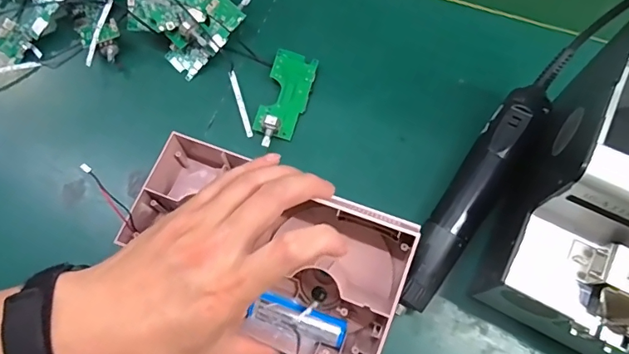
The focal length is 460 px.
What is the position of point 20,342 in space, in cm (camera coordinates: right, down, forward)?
(-15.1, 8.5, 23.5)

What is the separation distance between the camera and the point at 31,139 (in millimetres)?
467

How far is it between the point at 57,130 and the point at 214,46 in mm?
186

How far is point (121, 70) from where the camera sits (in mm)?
456

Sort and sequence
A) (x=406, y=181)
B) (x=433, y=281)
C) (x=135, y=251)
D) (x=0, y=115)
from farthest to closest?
(x=0, y=115) → (x=406, y=181) → (x=433, y=281) → (x=135, y=251)

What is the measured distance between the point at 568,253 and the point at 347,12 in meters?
0.313

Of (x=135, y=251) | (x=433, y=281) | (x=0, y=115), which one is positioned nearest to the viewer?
(x=135, y=251)

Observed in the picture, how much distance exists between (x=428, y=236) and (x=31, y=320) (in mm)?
267

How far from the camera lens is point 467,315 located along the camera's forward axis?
0.374 meters

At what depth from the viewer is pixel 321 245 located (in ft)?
0.826

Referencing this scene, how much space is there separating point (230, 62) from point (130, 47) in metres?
0.108

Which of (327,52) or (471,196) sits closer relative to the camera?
(471,196)

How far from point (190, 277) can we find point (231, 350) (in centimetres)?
6.2

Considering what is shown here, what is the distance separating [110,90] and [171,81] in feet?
0.216

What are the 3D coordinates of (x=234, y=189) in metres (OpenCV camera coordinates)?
(-0.048, 0.008, 0.275)

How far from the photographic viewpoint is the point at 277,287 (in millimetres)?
329

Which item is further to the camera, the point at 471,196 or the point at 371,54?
the point at 371,54

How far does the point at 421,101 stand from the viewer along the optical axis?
1.437ft

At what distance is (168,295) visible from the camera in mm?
245

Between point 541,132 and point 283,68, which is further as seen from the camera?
point 283,68

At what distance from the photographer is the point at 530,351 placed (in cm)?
36.4

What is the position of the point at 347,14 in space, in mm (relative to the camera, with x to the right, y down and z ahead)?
(34, -171, 486)

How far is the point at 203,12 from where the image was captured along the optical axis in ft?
1.488
